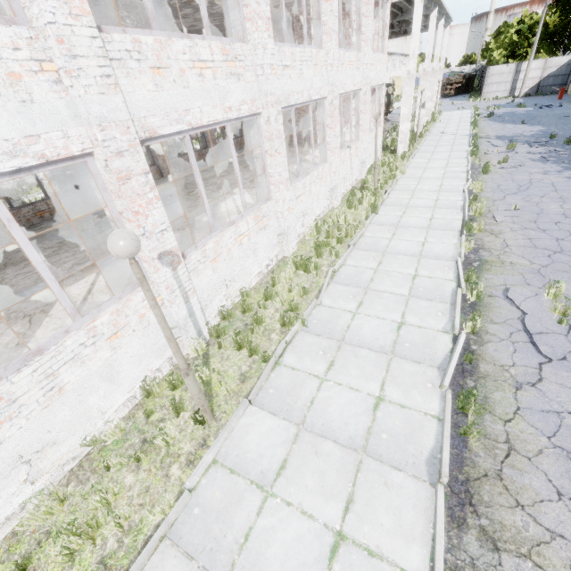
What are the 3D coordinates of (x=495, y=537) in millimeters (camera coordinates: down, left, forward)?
(2869, -2392, 3250)

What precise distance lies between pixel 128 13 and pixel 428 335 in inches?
662

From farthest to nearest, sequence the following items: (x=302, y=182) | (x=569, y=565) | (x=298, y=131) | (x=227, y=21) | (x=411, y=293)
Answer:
(x=298, y=131), (x=227, y=21), (x=302, y=182), (x=411, y=293), (x=569, y=565)

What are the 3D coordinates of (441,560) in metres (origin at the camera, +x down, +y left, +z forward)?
(2.94, -1.66, 3.05)

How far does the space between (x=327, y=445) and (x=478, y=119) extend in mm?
33261

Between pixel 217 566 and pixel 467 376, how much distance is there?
181 inches

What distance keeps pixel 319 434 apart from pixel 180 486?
84.5 inches

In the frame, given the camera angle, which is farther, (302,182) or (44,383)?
(302,182)

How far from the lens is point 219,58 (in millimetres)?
5648

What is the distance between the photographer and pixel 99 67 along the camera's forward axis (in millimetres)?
3693

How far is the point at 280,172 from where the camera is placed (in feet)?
26.2

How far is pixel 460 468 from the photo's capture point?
3844 millimetres

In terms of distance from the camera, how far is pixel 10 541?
12.5 feet

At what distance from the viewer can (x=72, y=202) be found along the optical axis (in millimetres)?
12812

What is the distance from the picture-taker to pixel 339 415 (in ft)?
15.3

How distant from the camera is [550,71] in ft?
114

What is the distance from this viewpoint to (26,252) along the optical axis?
3.62 m

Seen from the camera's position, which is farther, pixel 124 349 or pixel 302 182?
pixel 302 182

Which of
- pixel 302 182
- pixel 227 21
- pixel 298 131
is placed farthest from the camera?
pixel 298 131

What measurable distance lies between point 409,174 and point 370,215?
591cm

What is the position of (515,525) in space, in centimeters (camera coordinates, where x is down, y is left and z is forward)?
(278, -267, 332)

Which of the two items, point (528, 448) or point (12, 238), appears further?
point (12, 238)

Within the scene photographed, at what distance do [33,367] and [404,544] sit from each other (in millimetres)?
5119
